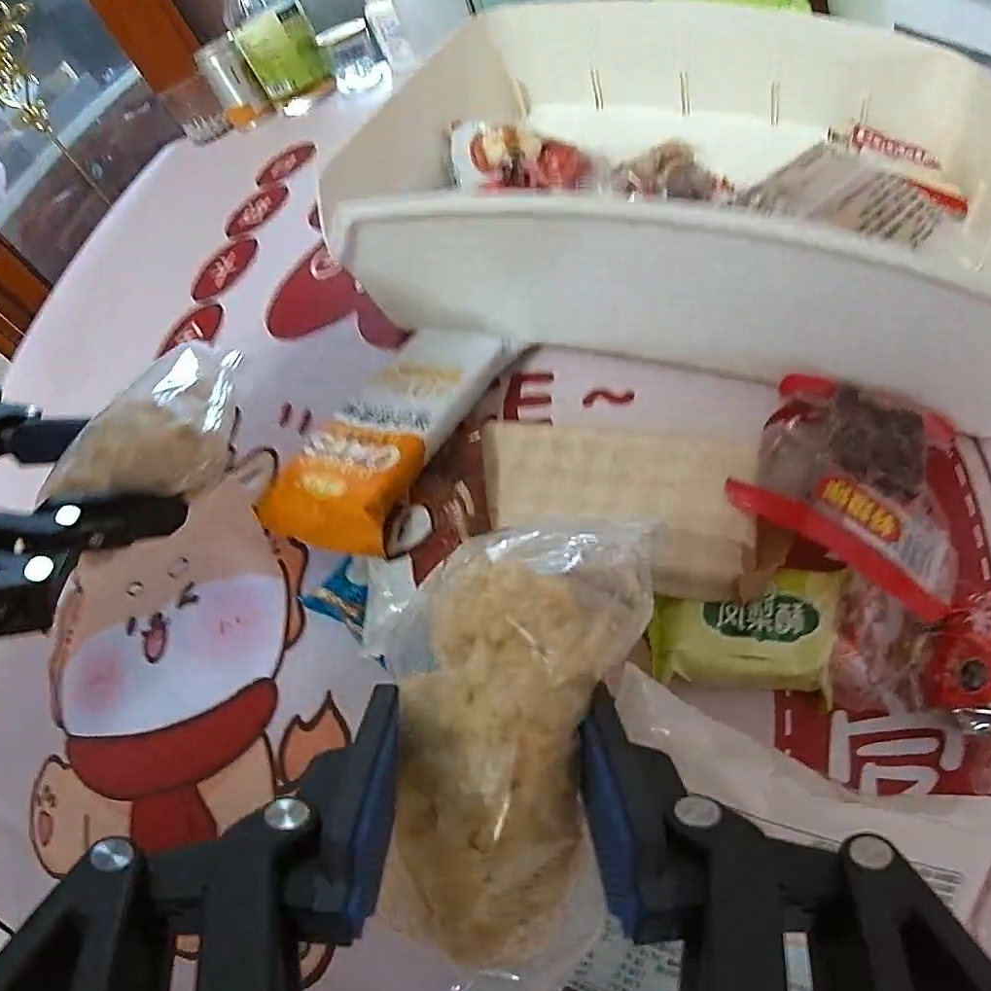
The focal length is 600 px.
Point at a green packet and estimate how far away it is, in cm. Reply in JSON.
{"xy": [775, 641], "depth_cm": 16.1}
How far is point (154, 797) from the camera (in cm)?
21.2
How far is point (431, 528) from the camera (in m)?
0.18
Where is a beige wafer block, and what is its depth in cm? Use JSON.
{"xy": [543, 470], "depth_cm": 20.1}
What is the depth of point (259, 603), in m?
0.23
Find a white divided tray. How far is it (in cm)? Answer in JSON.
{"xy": [970, 325], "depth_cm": 12.9}
